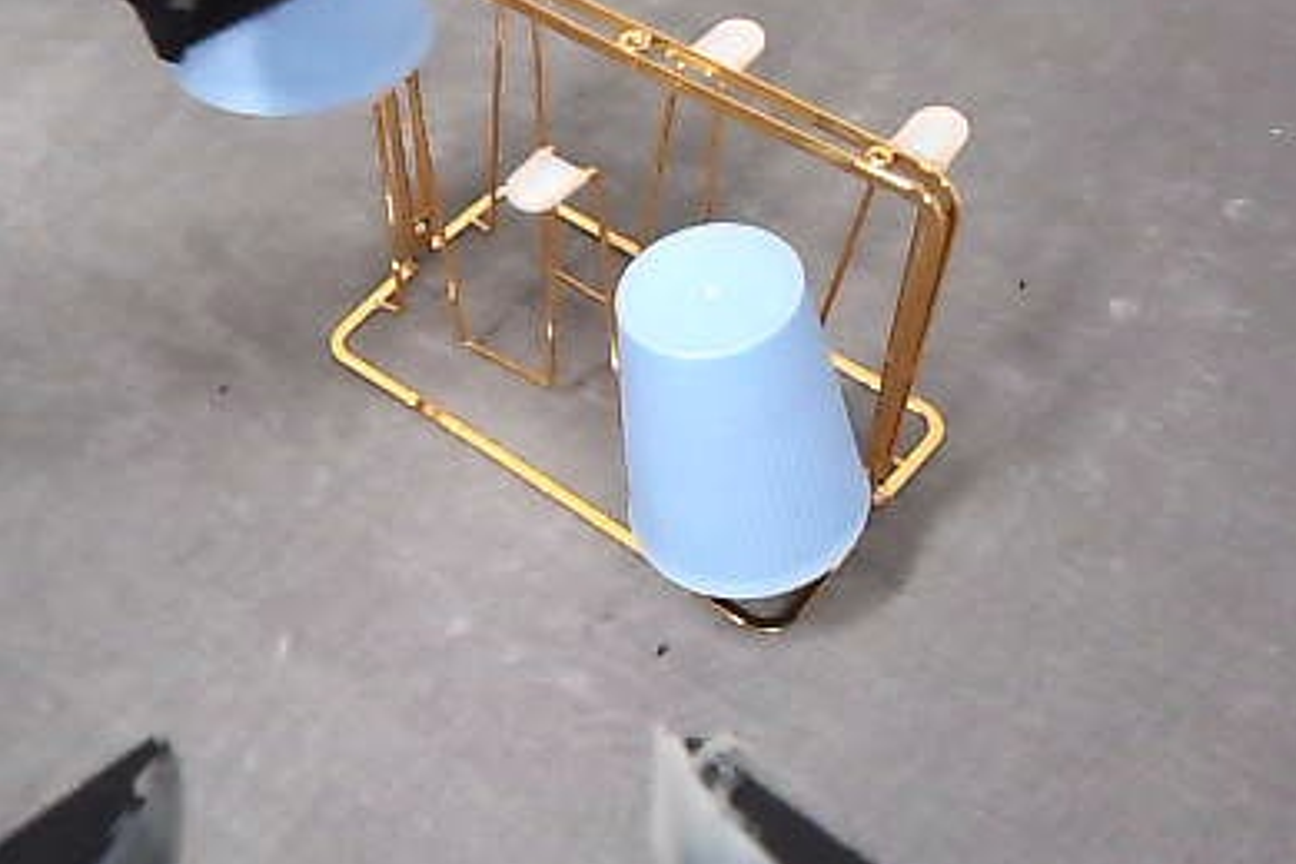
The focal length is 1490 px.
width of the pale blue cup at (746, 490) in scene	6.6 centimetres
